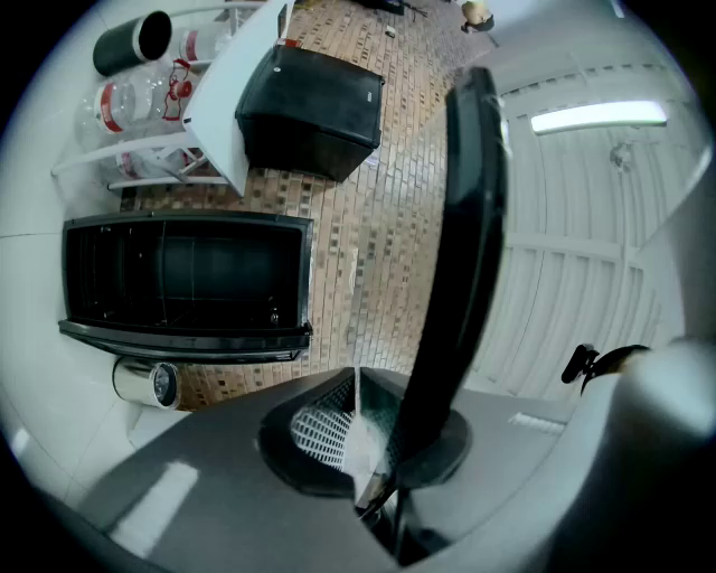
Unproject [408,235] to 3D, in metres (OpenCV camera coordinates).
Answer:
(0.361, -0.348, 1.123)

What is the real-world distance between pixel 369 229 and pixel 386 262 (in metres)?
0.239

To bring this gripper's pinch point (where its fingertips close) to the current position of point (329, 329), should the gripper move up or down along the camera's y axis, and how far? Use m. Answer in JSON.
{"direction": "down", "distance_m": 0.221}

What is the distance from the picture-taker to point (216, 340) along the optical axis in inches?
15.28

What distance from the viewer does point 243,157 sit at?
53.0 centimetres

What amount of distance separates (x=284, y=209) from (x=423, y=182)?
3.231ft

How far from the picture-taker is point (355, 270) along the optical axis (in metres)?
1.008

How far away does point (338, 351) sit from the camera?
107.9 cm

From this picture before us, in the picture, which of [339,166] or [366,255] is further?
[366,255]

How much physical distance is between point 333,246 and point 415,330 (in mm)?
963

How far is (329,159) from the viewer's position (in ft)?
2.006

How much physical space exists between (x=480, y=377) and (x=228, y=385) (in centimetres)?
236.9

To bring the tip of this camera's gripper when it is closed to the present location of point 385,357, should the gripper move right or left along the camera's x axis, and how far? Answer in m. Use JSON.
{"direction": "right", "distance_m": 0.218}

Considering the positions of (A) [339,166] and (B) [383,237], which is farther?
(B) [383,237]

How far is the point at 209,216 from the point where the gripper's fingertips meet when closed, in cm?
54.7

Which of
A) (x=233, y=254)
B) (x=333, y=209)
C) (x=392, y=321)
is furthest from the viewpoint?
(x=392, y=321)

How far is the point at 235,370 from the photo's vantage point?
0.818 meters

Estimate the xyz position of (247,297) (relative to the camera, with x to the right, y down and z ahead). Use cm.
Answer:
(-50.6, 5.4, 70.2)

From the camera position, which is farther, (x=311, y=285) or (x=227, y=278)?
(x=311, y=285)

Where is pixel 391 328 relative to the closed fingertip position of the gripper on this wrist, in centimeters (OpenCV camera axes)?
(24.5, 26.9, 111.7)

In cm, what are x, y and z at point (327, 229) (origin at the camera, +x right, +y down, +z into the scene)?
(-16.3, -30.3, 88.7)

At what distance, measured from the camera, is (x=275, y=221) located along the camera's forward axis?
0.445m

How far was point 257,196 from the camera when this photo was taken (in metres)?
0.704

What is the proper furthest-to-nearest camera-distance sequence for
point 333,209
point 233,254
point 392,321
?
point 392,321 → point 333,209 → point 233,254

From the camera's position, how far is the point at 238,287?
0.677 meters

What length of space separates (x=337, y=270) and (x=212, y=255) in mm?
635

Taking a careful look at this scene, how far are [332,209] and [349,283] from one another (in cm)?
43.6
